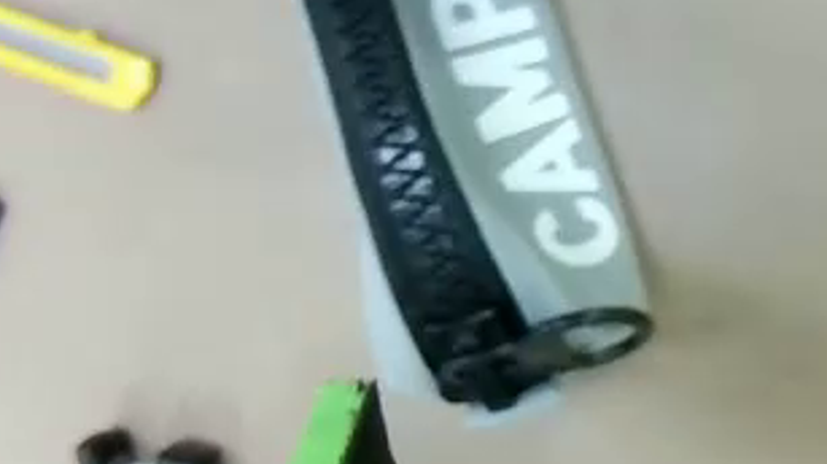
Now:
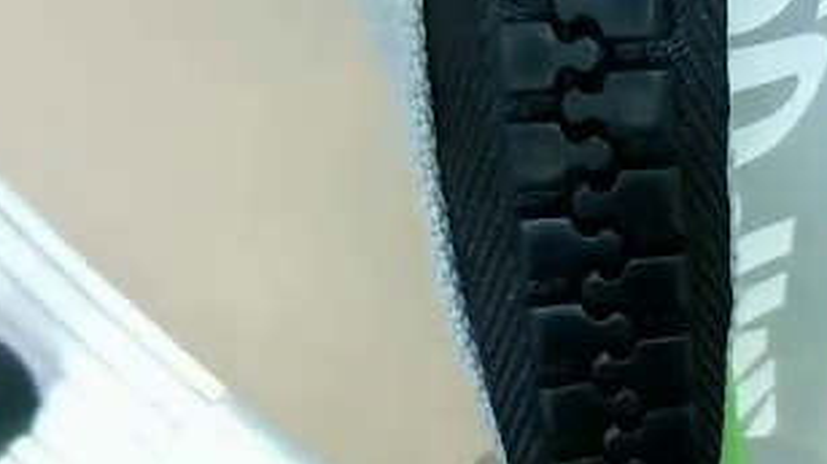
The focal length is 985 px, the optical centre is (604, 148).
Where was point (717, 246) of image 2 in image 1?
on the gripper
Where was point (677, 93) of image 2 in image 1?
moved
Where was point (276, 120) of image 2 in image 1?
out of view
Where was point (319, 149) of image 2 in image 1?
out of view
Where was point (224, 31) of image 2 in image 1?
out of view
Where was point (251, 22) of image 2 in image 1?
out of view
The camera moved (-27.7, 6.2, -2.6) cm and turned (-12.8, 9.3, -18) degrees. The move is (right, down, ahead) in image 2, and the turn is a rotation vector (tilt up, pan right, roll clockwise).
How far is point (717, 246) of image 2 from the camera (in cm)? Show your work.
In image 1: it moves with the camera, so can't triangulate
Depth by eye ≈ 8.0 cm
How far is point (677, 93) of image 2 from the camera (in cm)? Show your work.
In image 1: it moved, so can't triangulate
Depth by eye ≈ 7.5 cm
